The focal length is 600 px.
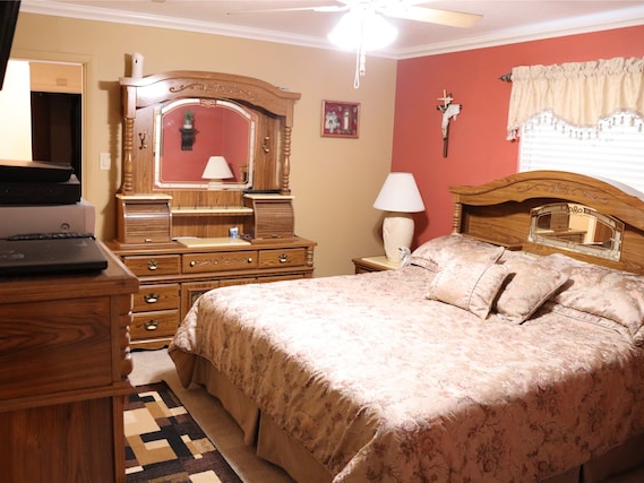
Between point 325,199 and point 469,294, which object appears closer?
point 469,294

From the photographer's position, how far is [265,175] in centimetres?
489

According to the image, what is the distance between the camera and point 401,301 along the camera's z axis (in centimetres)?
336

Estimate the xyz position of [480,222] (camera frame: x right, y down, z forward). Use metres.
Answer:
(1.14, -0.14, 4.37)

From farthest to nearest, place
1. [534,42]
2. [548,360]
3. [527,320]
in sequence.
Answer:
[534,42] > [527,320] > [548,360]

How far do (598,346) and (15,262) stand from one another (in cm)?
245

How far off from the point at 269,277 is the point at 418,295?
4.68 feet

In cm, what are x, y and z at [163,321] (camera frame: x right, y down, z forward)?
(-110, 56, 417)

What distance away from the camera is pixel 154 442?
2.92 meters

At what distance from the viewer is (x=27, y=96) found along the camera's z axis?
16.8 feet

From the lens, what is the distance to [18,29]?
3.92 m

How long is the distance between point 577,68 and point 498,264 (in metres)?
1.36

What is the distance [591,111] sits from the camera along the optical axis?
367 cm

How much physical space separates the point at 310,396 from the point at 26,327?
4.84 feet

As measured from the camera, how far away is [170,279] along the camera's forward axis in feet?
13.7

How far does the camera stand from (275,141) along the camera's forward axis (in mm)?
4854

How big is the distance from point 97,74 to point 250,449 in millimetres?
2757

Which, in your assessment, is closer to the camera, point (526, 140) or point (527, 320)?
point (527, 320)

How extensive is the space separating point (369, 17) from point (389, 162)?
9.12ft

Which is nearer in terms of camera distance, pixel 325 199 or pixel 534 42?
pixel 534 42

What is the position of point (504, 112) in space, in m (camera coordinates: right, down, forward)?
(1.30, -0.92, 4.32)

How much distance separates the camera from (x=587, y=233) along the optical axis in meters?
3.61

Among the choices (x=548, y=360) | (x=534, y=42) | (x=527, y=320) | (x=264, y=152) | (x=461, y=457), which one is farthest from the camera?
(x=264, y=152)
